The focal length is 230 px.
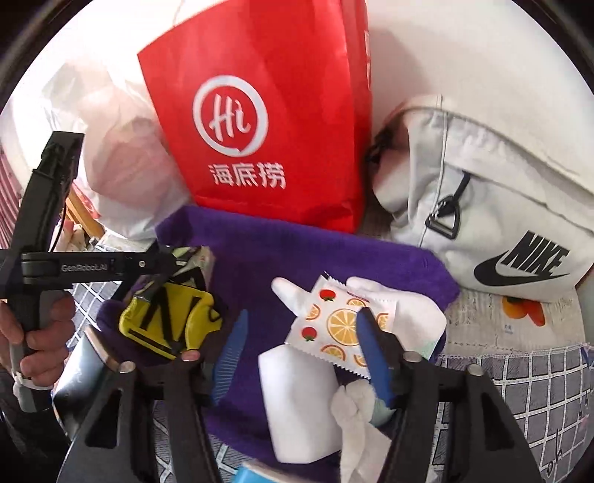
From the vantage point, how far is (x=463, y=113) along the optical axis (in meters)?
0.121

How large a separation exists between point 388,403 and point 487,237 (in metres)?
0.176

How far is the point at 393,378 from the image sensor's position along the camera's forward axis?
0.217 ft

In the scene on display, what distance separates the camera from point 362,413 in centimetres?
11.2

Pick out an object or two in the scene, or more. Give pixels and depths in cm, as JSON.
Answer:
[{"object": "white glove", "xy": [404, 308], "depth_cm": 14.8}, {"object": "stiff red paper bag", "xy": [259, 122], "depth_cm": 17.4}, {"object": "white foam block", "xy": [297, 401], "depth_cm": 11.3}, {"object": "pale canvas bag", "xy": [482, 208], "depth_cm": 14.8}, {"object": "purple towel", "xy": [289, 252], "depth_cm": 25.2}, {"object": "fruit-print packet", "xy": [334, 327], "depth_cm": 14.3}]

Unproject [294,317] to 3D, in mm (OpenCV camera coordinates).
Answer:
(-7, 59, 206)

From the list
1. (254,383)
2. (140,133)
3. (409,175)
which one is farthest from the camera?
(140,133)

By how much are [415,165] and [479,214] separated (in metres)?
0.073

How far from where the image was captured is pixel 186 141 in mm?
214

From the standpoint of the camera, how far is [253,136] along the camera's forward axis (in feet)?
0.611

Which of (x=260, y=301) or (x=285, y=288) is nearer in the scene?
(x=285, y=288)

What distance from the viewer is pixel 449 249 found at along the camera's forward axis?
0.183 metres

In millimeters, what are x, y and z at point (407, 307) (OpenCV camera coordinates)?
(74, 39, 147)

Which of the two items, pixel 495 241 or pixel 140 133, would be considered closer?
pixel 495 241

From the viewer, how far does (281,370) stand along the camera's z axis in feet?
0.419

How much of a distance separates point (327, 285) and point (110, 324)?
250 millimetres

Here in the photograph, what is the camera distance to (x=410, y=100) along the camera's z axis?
0.152m

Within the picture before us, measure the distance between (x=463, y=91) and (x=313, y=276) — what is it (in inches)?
11.41
